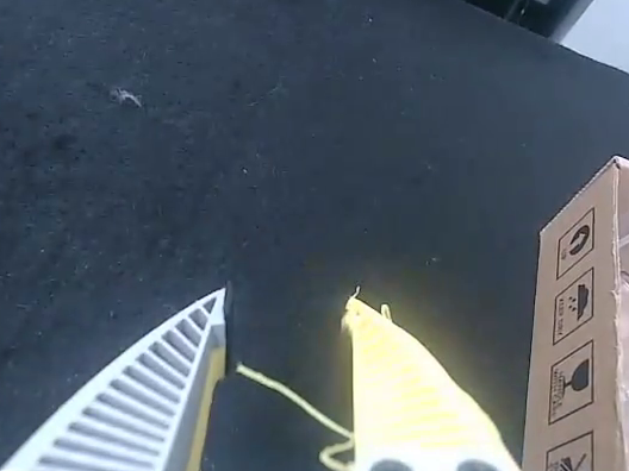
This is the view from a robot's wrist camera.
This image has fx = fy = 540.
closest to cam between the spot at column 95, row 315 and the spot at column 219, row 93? spot at column 95, row 315
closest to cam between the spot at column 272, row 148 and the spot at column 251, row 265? spot at column 251, row 265
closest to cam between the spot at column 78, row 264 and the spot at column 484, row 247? spot at column 78, row 264
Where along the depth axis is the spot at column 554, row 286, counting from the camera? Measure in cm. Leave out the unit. 22.9
